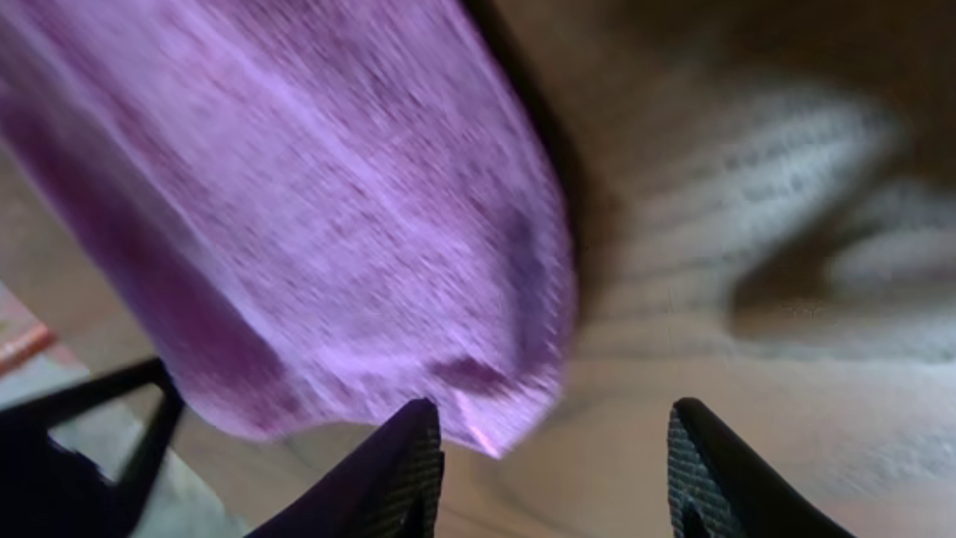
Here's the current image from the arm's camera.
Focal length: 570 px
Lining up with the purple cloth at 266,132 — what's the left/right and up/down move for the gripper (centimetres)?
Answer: 6.9 cm to the left, then 3.6 cm up
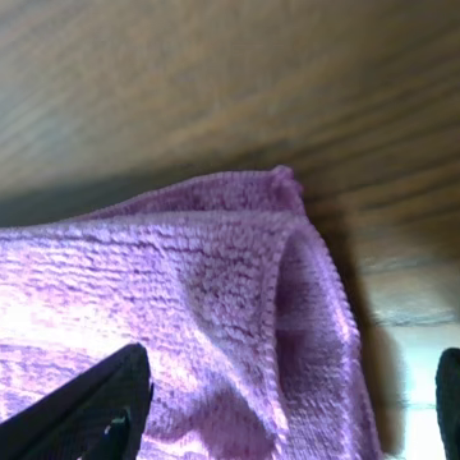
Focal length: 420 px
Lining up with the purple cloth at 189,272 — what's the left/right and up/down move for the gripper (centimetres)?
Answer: 2.8 cm to the left, then 1.1 cm up
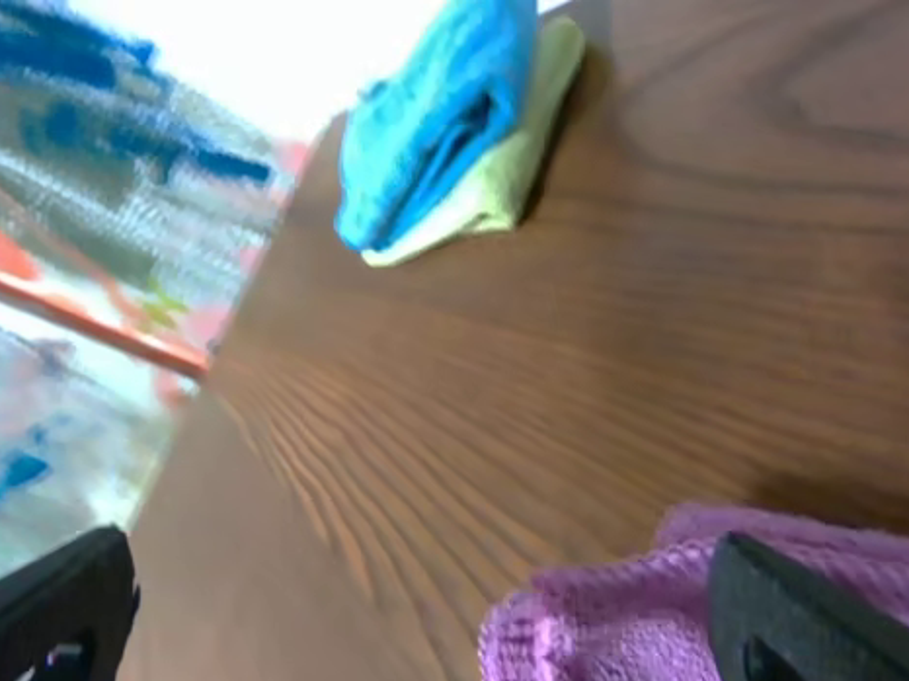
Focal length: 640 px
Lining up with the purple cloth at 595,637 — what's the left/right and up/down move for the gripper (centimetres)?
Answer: 3.9 cm to the right, then 4.2 cm down
